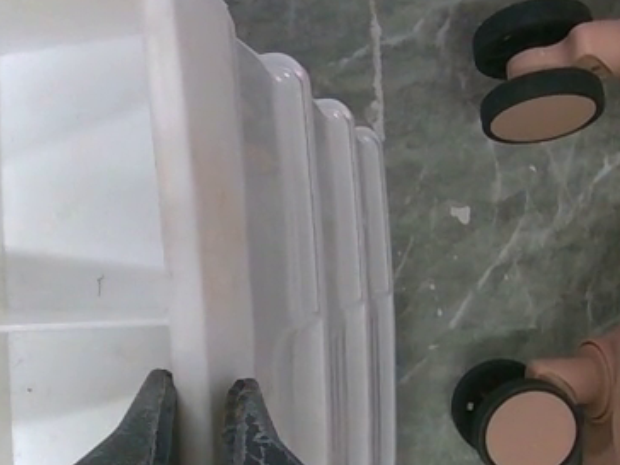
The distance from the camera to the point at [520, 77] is 0.36 metres.
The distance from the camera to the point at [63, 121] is 0.19 metres.
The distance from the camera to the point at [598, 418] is 0.40 metres.
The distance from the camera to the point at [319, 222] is 0.22 metres.
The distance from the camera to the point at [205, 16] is 0.14 metres.
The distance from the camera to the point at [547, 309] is 0.45 metres.
